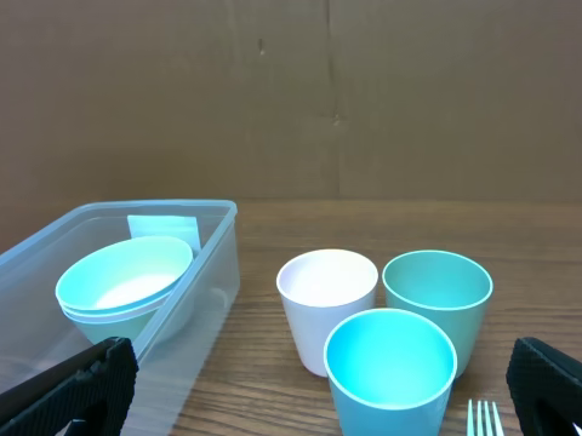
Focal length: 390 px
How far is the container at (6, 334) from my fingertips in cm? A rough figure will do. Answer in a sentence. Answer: The gap is 36cm.
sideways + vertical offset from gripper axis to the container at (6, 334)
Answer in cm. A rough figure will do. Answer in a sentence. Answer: You'd move 26cm left and 16cm down.
